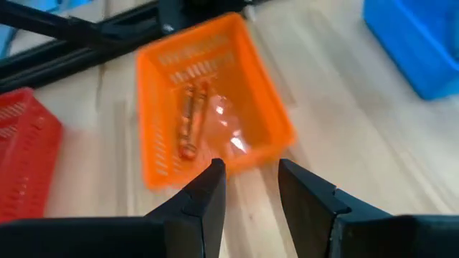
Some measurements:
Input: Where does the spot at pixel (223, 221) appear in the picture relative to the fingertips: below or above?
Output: Below.
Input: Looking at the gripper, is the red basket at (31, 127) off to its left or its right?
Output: Left.
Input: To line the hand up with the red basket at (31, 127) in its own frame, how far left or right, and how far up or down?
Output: Left 223 mm / down 27 mm.
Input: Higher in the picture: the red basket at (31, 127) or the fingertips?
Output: The red basket at (31, 127).
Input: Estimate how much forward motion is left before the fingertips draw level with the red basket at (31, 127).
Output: 128 mm.
